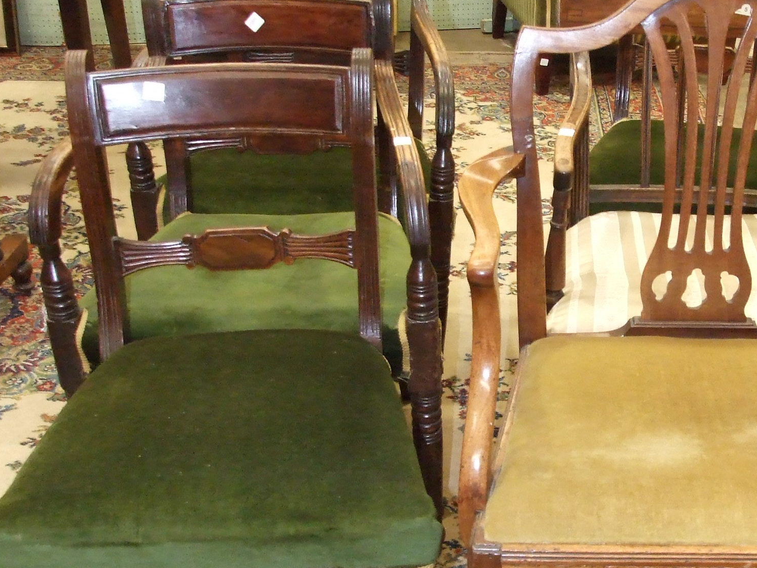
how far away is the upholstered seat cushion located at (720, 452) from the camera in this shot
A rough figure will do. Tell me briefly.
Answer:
Depth: 1.7 m.
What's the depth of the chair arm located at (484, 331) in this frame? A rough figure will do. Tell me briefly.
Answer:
Estimated at 1.7 m.
